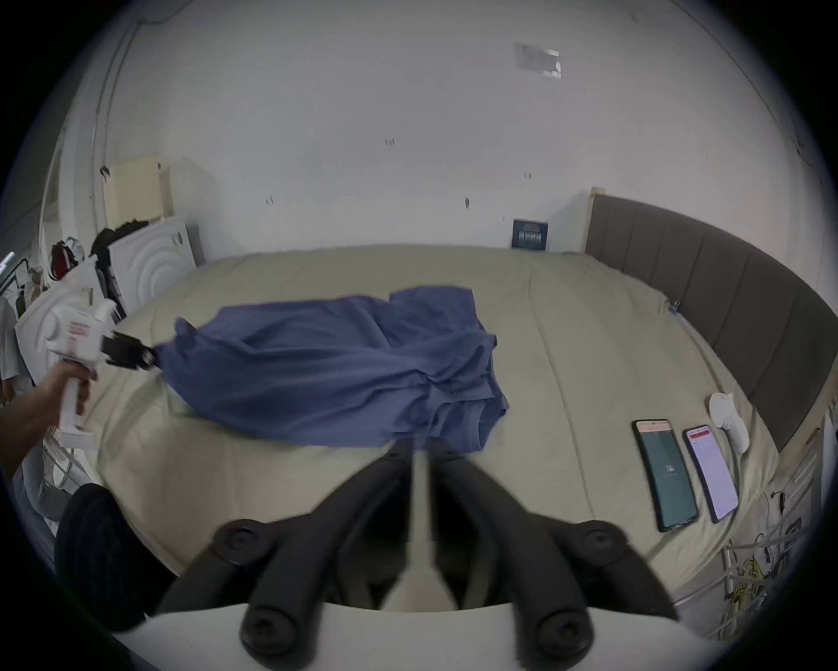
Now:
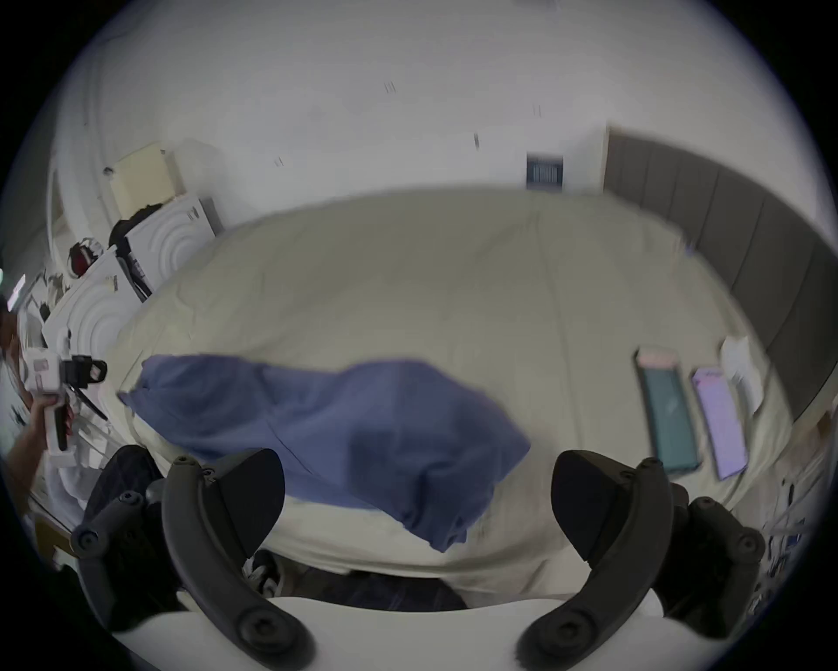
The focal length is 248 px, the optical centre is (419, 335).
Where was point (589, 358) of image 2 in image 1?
[592, 434]
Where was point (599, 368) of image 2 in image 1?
[602, 443]
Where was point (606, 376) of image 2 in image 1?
[609, 449]
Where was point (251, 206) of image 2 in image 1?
[236, 242]
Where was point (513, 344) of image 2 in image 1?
[522, 426]
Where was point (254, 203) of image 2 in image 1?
[239, 239]
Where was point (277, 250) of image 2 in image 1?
[261, 298]
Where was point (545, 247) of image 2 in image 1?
[540, 318]
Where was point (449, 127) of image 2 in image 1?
[442, 186]
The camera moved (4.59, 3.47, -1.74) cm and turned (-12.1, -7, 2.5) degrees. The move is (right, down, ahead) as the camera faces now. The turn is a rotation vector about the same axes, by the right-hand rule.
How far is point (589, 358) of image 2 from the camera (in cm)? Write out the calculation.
Match in image 1: (592, 434)
Lens distortion: too large to triangulate
Depth: about 25.7 cm
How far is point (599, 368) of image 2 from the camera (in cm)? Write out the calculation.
Match in image 1: (602, 443)
Lens distortion: too large to triangulate
Depth: about 24.5 cm
